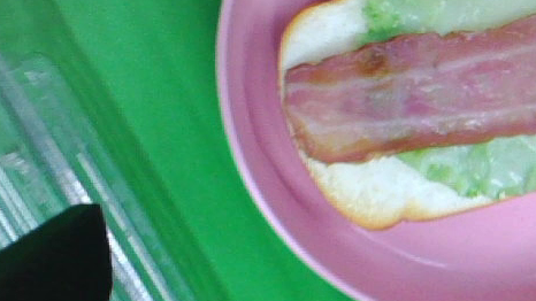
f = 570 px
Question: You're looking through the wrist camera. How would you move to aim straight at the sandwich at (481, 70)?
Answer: 5.6 centimeters right and 0.4 centimeters up

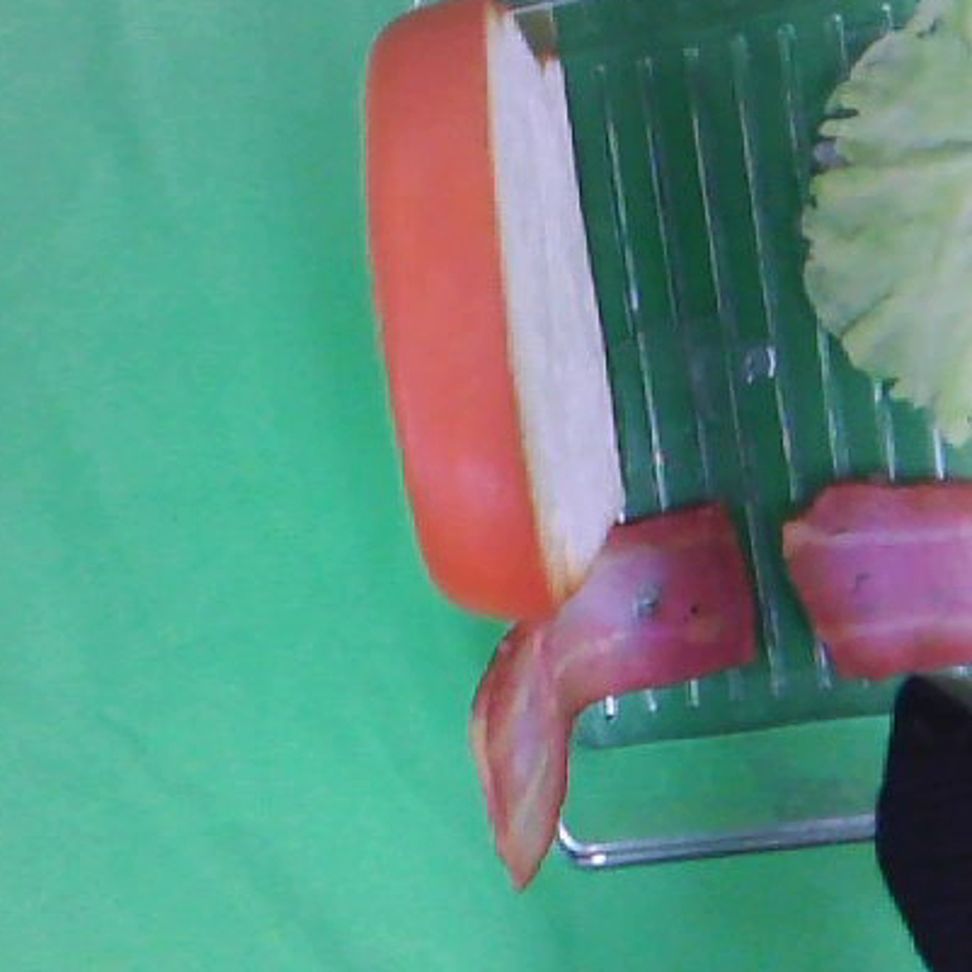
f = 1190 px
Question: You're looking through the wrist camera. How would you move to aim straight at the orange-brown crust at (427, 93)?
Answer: 0.4 centimeters right and 6.0 centimeters up

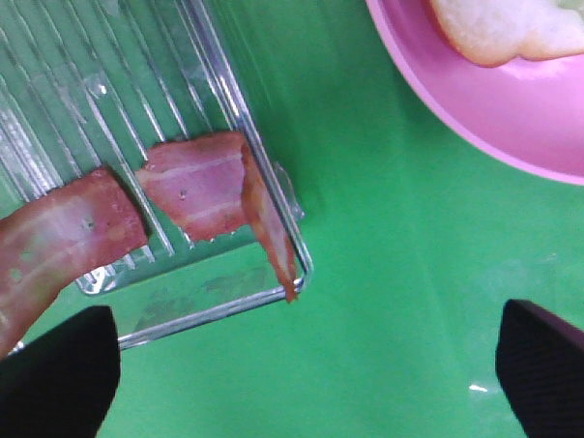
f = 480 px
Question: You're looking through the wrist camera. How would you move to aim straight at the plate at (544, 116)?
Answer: 10.0 centimeters right and 3.8 centimeters up

